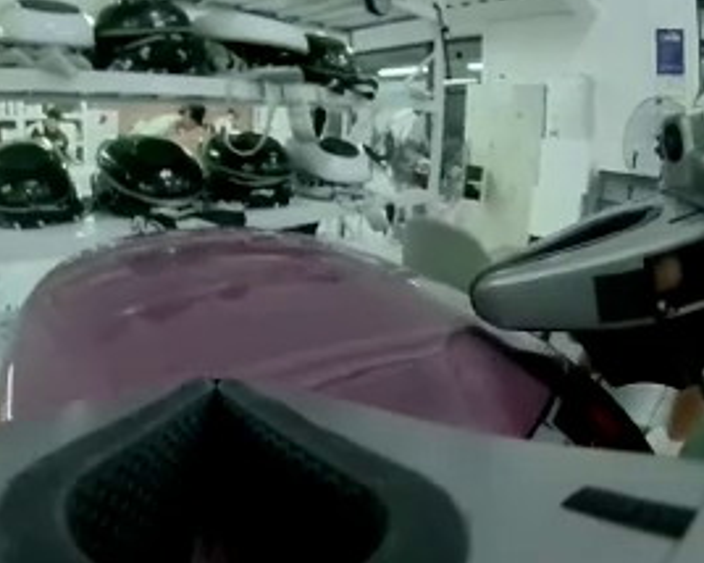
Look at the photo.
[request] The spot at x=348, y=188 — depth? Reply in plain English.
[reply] Somewhere near 1.53 m.
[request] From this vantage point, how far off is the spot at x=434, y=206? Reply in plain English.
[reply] I'd say 1.98 m.
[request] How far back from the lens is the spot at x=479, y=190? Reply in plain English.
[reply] The camera is 4.53 m from the spot at x=479, y=190.
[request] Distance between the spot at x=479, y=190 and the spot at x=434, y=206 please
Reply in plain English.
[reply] approx 2.81 m
